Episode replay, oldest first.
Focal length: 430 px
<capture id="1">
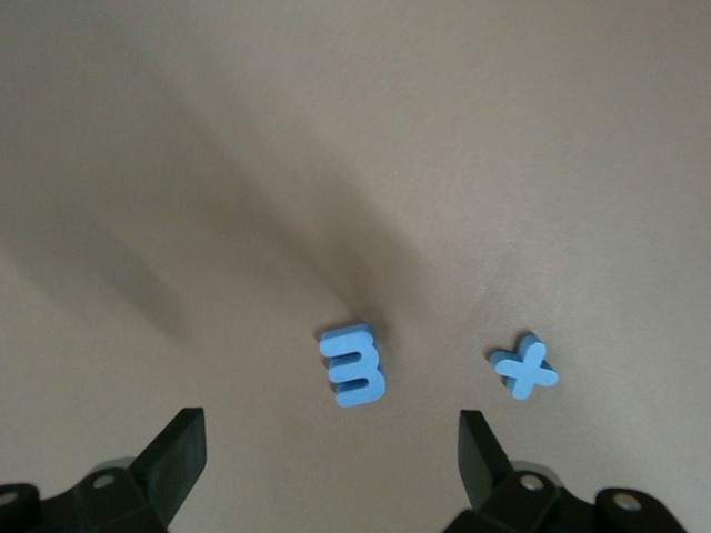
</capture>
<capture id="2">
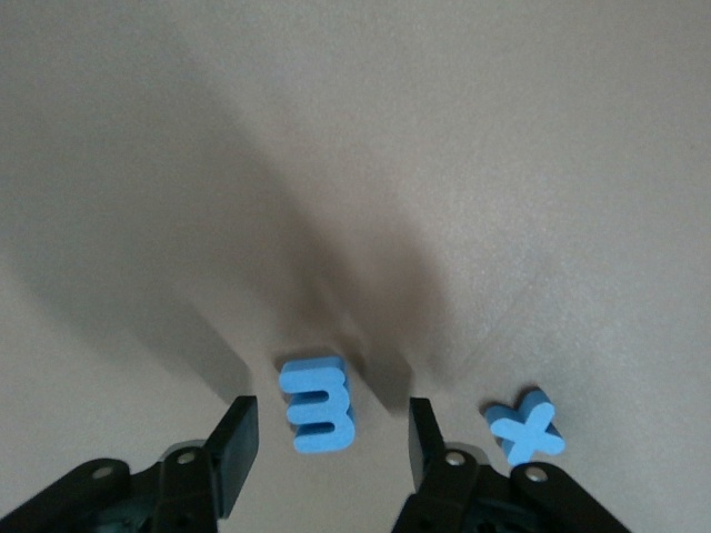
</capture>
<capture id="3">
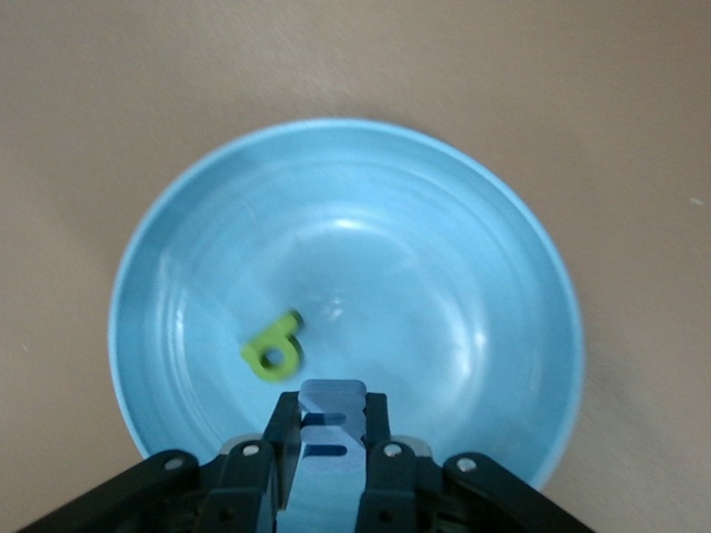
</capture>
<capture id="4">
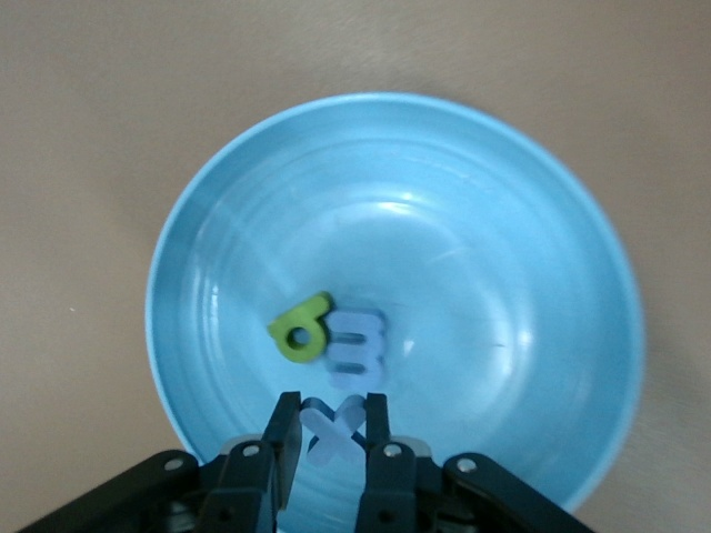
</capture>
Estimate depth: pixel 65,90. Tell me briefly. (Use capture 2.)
Maybe 13.0 cm.
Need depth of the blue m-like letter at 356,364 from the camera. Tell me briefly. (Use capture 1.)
Somewhere near 19.3 cm.
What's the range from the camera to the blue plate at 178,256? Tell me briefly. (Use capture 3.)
18.9 cm.
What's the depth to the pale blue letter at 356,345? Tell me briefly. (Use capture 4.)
19.2 cm or so.
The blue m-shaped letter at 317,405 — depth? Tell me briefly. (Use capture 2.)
15.7 cm or so.
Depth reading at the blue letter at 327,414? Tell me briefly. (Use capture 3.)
Approximately 14.3 cm.
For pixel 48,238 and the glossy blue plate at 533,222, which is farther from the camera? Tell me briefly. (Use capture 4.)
That would be pixel 48,238.
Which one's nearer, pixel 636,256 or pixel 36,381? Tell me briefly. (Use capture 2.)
Pixel 636,256 is nearer the lens.
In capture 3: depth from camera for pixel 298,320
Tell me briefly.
19.8 cm.
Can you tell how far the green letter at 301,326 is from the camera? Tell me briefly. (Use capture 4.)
Roughly 19.3 cm from the viewpoint.
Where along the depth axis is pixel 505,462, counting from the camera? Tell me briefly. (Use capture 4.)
About 18.4 cm.
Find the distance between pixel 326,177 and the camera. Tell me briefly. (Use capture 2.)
That's 13.6 cm.
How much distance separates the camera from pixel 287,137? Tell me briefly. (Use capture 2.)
Its depth is about 13.3 cm.
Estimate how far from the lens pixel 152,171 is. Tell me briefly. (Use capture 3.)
Approximately 19.8 cm.
